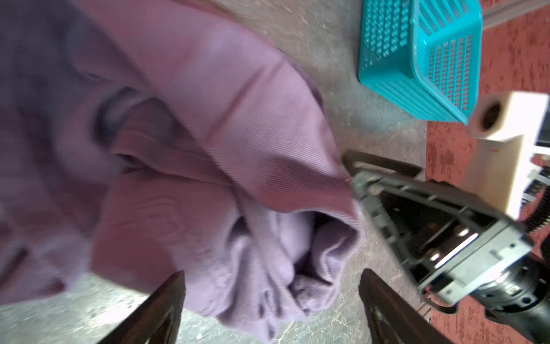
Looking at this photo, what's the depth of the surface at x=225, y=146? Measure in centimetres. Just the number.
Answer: 10.8
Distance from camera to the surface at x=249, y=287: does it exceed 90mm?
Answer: yes
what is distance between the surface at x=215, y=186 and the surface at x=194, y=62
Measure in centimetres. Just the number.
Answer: 6.4
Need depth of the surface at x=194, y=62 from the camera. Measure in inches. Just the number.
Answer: 3.9
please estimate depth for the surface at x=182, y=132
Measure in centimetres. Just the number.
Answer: 11.9
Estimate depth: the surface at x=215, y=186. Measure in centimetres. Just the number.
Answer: 11.7
